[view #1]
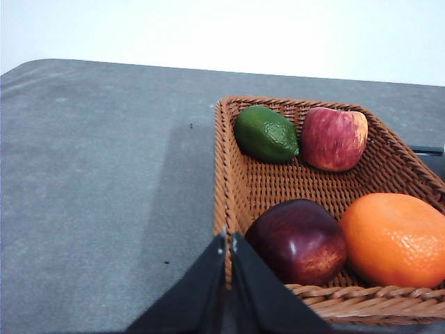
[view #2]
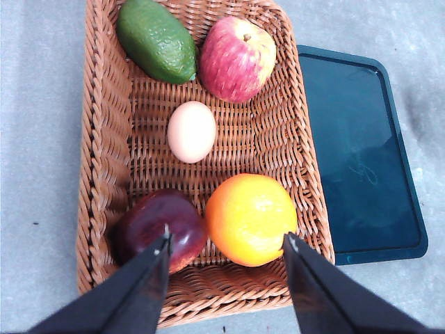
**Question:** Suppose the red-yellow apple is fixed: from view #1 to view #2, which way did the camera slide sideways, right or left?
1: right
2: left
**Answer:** 1: right

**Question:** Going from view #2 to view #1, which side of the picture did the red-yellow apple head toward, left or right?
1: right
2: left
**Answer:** 1: right

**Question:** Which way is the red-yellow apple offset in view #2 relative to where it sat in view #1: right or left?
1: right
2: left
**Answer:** 2: left

